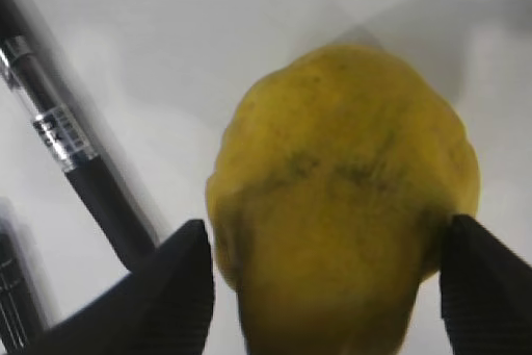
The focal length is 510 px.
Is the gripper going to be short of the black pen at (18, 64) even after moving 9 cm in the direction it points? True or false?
False
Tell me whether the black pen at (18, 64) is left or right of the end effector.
In the photo, the black pen at (18, 64) is found to the left of the gripper.
